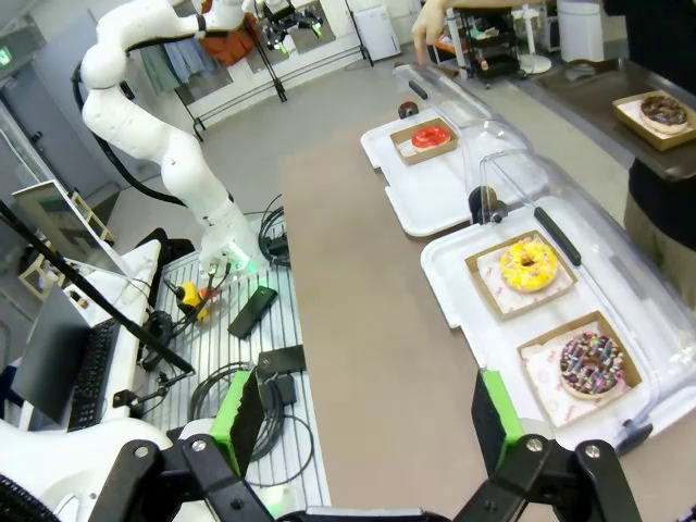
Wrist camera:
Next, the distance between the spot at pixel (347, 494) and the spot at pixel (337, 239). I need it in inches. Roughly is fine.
roughly 20 inches
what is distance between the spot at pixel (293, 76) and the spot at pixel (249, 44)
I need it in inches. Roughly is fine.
roughly 26 inches
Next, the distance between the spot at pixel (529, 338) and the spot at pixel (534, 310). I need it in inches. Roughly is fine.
roughly 2 inches
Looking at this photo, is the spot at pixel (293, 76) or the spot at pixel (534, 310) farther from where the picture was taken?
the spot at pixel (293, 76)
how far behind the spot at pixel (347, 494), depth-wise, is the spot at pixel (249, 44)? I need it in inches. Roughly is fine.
roughly 123 inches
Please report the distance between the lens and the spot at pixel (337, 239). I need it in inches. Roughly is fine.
roughly 32 inches
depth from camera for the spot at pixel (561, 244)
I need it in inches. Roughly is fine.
roughly 16 inches
